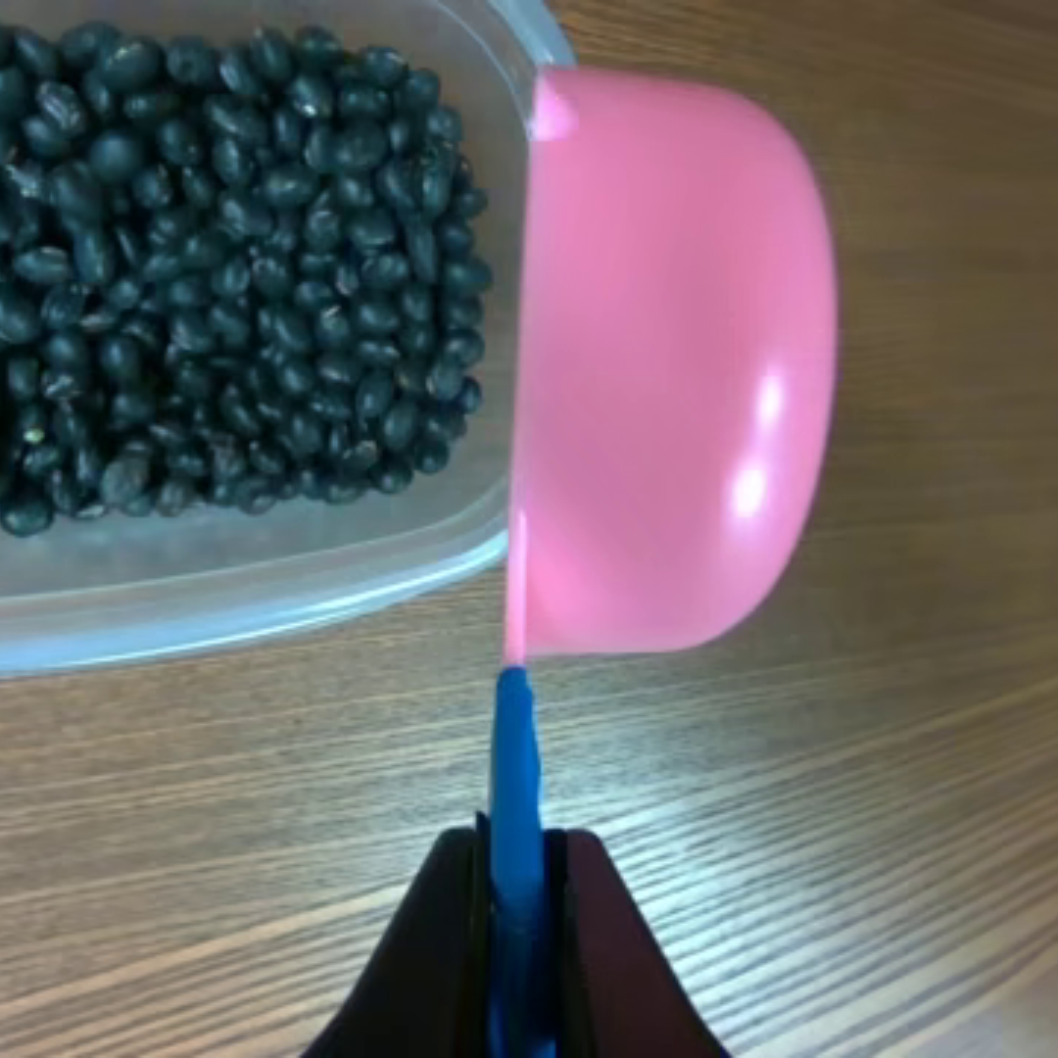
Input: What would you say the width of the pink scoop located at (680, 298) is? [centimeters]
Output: approx. 3.2 cm
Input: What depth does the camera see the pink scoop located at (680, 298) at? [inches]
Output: approx. 3.7 in
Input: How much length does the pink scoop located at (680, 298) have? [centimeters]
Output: approx. 6.1 cm
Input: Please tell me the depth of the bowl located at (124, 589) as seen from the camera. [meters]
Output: approx. 0.154 m
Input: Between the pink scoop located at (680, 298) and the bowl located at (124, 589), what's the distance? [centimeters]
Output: approx. 10.5 cm
